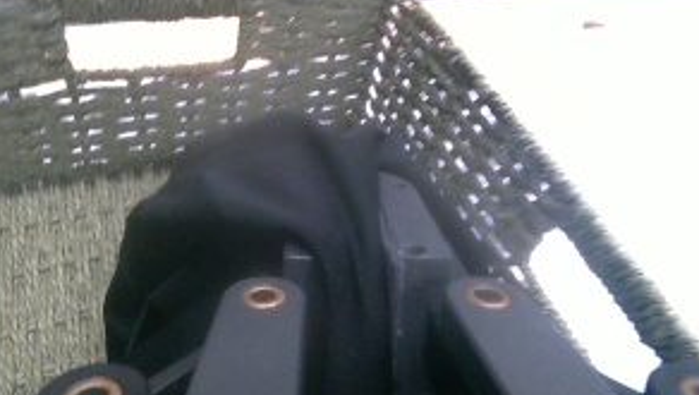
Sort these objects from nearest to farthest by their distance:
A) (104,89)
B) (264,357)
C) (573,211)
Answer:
1. (264,357)
2. (573,211)
3. (104,89)

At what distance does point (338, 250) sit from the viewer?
0.292ft

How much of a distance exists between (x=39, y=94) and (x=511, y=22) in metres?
0.459

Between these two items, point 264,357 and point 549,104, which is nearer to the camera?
point 264,357

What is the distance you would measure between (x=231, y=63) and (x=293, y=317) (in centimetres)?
22.7

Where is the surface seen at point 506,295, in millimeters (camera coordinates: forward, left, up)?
(75, -21, -14)

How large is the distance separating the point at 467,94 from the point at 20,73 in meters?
0.205

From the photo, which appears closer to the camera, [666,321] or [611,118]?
[666,321]

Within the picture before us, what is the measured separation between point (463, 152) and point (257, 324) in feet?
0.656

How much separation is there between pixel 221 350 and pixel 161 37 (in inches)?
11.77

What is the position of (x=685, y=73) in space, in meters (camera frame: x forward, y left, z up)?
(0.521, -0.315, 0.118)

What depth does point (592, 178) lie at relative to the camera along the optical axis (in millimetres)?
396

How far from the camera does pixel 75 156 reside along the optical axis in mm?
270

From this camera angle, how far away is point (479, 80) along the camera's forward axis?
0.234m

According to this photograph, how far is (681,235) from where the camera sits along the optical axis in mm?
379

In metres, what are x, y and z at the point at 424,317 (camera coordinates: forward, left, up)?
(0.082, -0.011, -0.018)

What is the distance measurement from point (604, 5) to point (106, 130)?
1.872 feet

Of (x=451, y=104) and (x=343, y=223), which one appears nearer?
(x=343, y=223)

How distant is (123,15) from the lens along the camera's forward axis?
0.727 feet

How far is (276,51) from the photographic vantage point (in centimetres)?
27.6

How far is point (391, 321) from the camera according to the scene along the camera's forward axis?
8.5cm

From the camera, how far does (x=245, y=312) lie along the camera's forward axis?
6.8cm

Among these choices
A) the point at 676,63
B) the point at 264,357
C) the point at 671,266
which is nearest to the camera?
the point at 264,357
